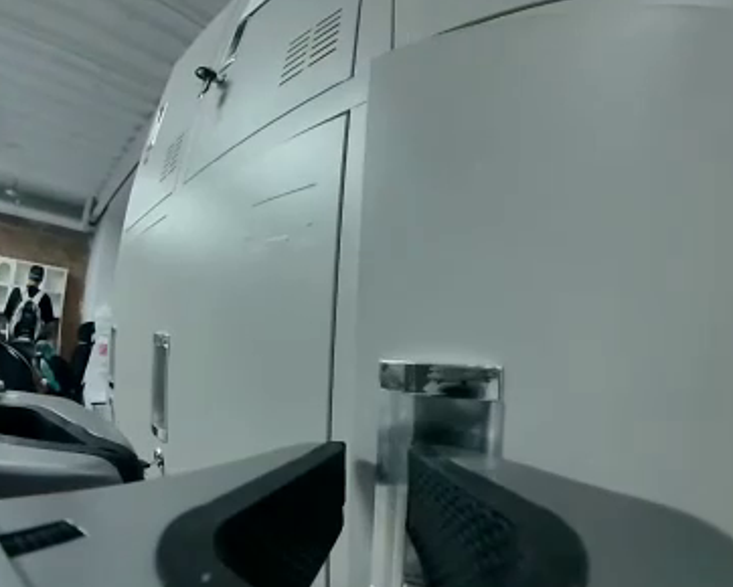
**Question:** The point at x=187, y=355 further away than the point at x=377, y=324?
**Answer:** Yes.

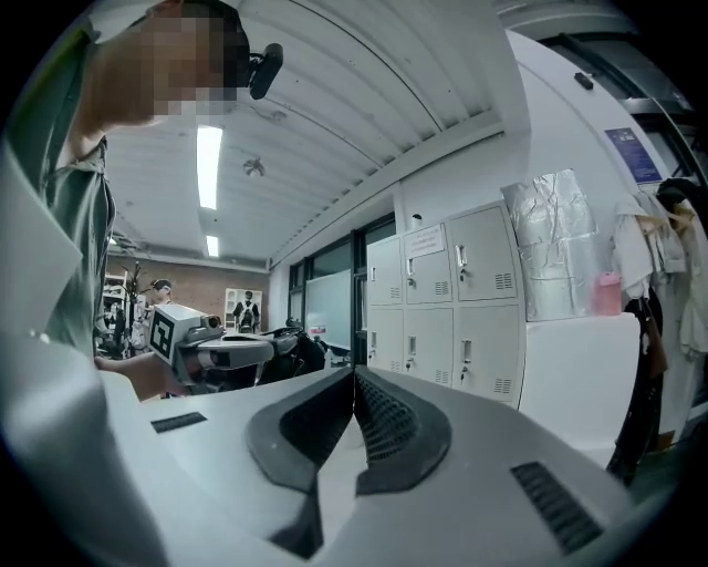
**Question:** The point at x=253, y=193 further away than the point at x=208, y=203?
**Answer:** Yes.

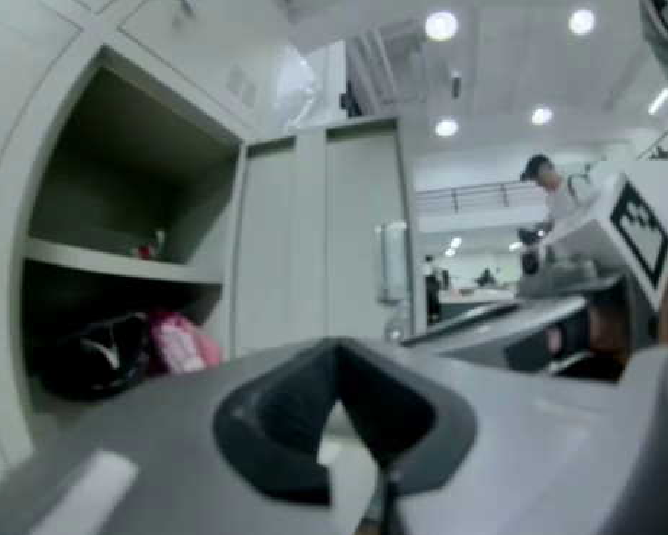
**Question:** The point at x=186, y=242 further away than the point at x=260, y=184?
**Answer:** Yes.

